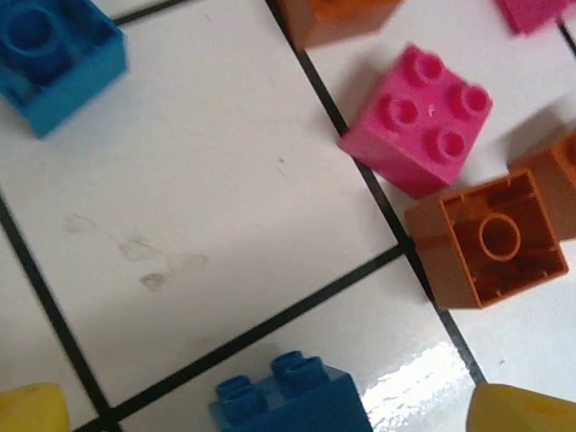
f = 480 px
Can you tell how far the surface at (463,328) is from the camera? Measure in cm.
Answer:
roughly 15.1 centimetres
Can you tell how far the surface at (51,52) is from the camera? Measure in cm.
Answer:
roughly 11.4 centimetres
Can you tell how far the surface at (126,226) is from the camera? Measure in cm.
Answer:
roughly 13.0 centimetres
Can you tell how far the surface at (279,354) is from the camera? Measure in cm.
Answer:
roughly 13.4 centimetres
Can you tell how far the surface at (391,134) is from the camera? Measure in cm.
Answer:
roughly 13.6 centimetres
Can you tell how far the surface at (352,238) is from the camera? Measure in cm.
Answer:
roughly 14.7 centimetres
